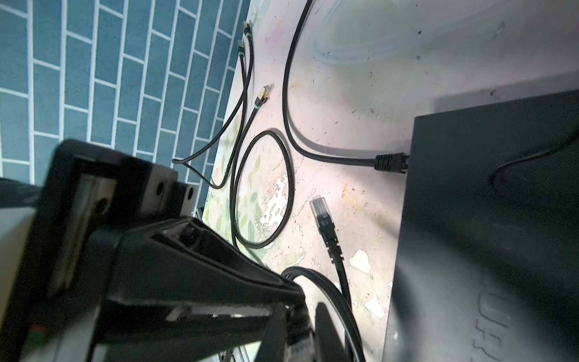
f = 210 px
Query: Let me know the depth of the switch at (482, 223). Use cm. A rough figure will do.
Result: 10 centimeters
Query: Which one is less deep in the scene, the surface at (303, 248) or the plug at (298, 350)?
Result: The plug at (298, 350)
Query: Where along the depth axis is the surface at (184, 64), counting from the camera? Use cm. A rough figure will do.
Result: 52 centimeters
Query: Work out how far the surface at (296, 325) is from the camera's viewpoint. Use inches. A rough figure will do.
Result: 4 inches
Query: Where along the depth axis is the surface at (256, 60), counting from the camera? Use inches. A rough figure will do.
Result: 17 inches
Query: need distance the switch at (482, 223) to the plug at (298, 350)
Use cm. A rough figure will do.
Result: 11 centimeters
